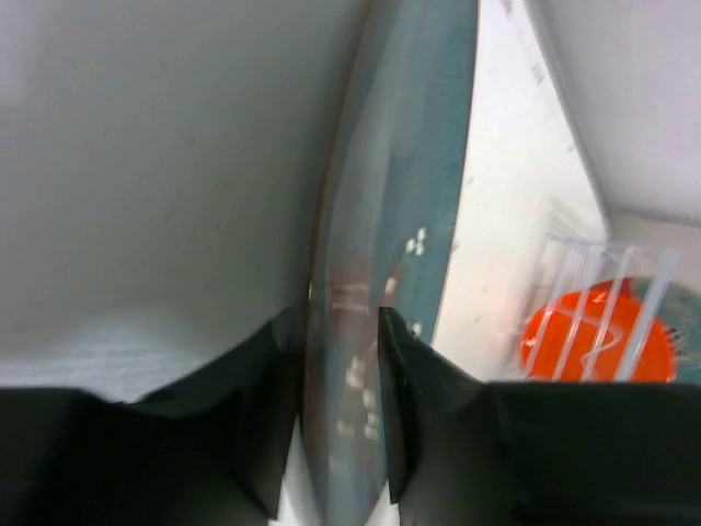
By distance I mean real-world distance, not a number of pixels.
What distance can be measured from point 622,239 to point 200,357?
0.897 meters

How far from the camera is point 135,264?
5.17 inches

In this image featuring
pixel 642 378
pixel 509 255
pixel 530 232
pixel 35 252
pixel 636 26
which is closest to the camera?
pixel 35 252

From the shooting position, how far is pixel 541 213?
42.7cm

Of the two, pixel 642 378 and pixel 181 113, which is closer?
pixel 181 113

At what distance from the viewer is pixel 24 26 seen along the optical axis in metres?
0.096

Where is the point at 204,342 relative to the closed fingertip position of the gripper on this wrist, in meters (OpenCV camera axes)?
(-0.050, 0.011, 0.010)

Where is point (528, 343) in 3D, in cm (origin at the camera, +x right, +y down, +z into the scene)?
(20.7, 8.8, 50.4)

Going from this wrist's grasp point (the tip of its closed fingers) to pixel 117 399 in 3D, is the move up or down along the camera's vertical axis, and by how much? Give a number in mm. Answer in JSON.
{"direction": "down", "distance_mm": 27}

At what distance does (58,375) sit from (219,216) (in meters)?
0.068

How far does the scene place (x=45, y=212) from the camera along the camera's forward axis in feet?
0.359

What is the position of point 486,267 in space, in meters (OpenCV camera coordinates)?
(0.111, -0.001, 0.355)

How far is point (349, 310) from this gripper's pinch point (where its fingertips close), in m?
0.020

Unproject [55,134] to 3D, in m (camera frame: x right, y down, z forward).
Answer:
(-0.075, -0.034, 0.106)

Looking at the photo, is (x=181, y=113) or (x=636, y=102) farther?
(x=636, y=102)

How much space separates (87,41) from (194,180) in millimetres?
45

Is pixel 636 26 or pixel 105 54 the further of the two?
pixel 636 26

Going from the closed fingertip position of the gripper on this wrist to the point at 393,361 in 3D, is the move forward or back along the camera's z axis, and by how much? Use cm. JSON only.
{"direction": "back", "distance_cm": 5.3}

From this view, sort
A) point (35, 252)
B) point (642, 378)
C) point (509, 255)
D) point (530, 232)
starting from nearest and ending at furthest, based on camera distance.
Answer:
point (35, 252)
point (509, 255)
point (530, 232)
point (642, 378)

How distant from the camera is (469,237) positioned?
0.311 m

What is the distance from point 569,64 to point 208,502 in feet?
1.425

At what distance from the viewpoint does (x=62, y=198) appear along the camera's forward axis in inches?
4.39

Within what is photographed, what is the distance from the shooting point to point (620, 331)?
46.1 cm

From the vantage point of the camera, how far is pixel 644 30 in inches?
12.21

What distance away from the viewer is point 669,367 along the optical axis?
0.443 metres

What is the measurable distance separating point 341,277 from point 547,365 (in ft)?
1.333
